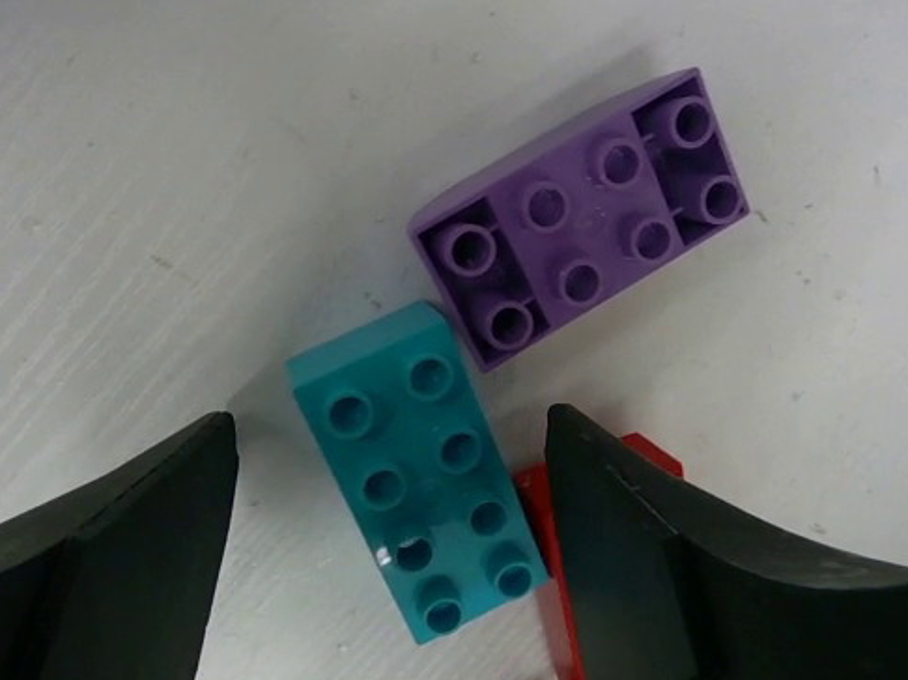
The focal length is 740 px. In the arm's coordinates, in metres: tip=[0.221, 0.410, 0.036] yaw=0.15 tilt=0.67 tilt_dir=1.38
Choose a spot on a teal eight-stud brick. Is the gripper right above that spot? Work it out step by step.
Teal eight-stud brick: at (385, 396)
Spot straight below the gripper: (390, 427)
Error right in the picture ≈ -0.003 m
Error up in the picture ≈ 0.009 m
Picture right, in the arm's axes = (cos(yaw), sin(yaw)) = (cos(0.15), sin(0.15)) = (0.989, 0.149)
Picture up, in the arm's axes = (-sin(yaw), cos(yaw)) = (-0.149, 0.989)
Move = error right * picture right + error up * picture up = -0.003 * (0.989, 0.149) + 0.009 * (-0.149, 0.989) = (-0.004, 0.008) m
New position = tip + move = (0.221, 0.410) + (-0.004, 0.008) = (0.217, 0.418) m
Length of the move = sqrt((-0.004)^2 + 0.008^2) = 0.009 m
Lined up (within 0.02 m)? 0.009 < 0.02, so yes
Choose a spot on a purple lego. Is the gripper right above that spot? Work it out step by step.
Purple lego: at (559, 225)
Spot straight below the gripper: (390, 427)
Error right in the picture ≈ 0.029 m
Error up in the picture ≈ 0.040 m
Picture right, in the arm's axes = (cos(yaw), sin(yaw)) = (cos(0.15), sin(0.15)) = (0.989, 0.149)
Picture up, in the arm's axes = (-sin(yaw), cos(yaw)) = (-0.149, 0.989)
Move = error right * picture right + error up * picture up = 0.029 * (0.989, 0.149) + 0.040 * (-0.149, 0.989) = (0.023, 0.044) m
New position = tip + move = (0.221, 0.410) + (0.023, 0.044) = (0.244, 0.454) m
Length of the move = sqrt(0.023^2 + 0.044^2) = 0.050 m
Lined up (within 0.02 m)? 0.050 >= 0.02, so no
